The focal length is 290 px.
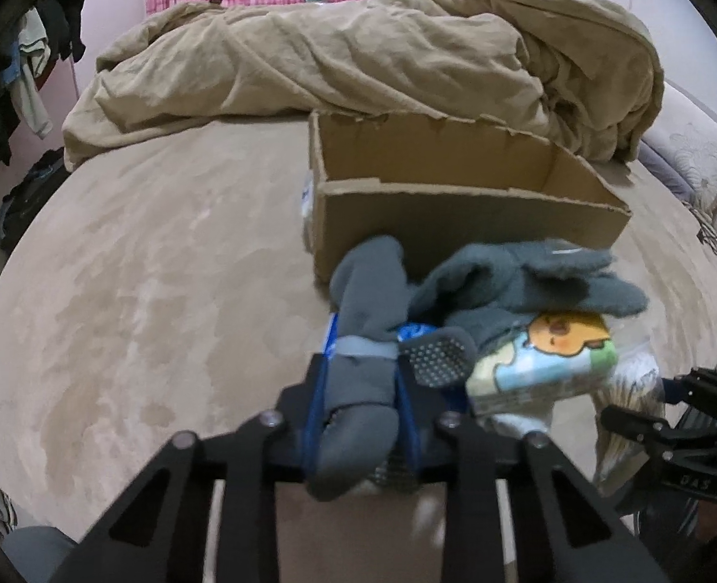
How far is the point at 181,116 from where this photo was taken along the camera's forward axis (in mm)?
335

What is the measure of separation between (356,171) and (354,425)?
203 mm

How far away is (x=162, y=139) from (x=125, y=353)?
36.1cm

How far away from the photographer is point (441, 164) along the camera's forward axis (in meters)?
0.236

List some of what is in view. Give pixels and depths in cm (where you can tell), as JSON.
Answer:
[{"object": "grey sock", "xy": [360, 365], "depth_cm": 10.8}, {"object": "rumpled tan blanket", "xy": [360, 64], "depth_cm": 29.9}, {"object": "dark bag", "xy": [22, 197]}, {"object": "blue packet", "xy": [413, 331], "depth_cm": 11.9}, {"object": "pillow", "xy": [685, 150]}, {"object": "open cardboard box", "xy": [456, 212], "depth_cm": 13.6}]

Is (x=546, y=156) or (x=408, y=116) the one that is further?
(x=546, y=156)

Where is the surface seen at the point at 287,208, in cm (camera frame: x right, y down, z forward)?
(-5.6, -6.6, 22.0)

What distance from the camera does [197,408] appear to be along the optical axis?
0.124 m

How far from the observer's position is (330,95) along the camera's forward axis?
0.322 m

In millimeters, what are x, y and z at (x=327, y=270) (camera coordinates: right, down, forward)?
(-17, -12, 163)

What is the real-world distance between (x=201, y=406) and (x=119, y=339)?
7.8cm

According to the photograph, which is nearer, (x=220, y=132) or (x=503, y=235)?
(x=503, y=235)

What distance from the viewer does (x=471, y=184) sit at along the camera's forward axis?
0.253 meters

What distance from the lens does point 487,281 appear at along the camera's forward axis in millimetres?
124

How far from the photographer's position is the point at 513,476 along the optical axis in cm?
6.4

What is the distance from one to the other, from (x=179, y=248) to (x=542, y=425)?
24.9 cm

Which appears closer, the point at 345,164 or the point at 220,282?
the point at 220,282

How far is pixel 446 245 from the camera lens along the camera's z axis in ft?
0.511
